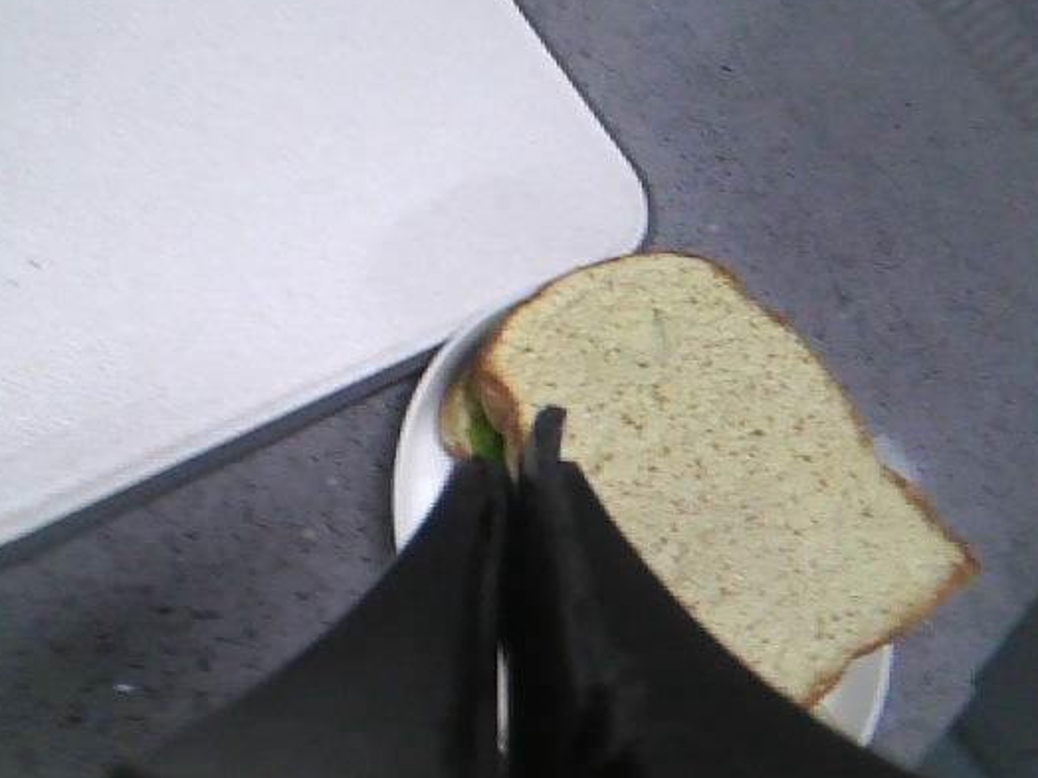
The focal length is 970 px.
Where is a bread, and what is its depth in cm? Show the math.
Location: (712, 432)
Endpoints: (518, 307), (930, 609)
Apparent span = √((930 - 518)² + (609 - 307)²) = 511 px
Physical span ≈ 15.3 cm
Depth = focal length × physical span / apparent span = 970 × 15.3 / 511 = 29.0 cm
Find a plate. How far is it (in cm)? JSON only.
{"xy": [420, 466], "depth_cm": 30.9}
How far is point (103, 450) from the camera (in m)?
0.278
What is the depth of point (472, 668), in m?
0.076
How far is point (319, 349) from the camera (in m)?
0.321
